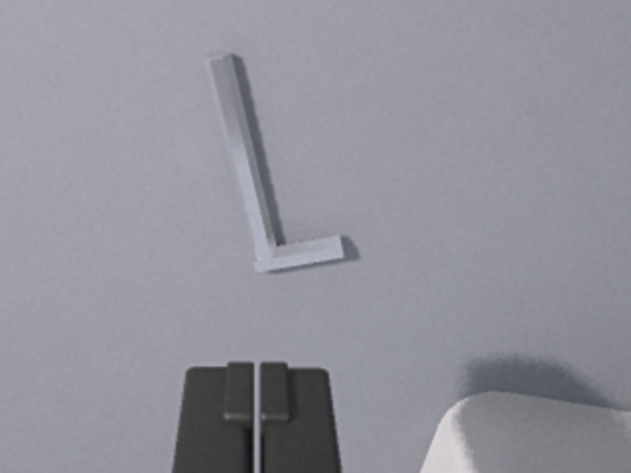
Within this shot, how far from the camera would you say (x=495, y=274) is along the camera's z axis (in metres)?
0.231

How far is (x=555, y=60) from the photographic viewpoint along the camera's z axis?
0.195 m

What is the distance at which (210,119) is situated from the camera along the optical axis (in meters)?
0.197

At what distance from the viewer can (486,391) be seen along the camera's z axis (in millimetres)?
255

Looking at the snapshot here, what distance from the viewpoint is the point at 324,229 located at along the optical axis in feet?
0.717

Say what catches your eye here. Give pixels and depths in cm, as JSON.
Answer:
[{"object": "hex key", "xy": [251, 176], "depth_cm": 20.0}]

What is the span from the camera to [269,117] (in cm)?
19.8
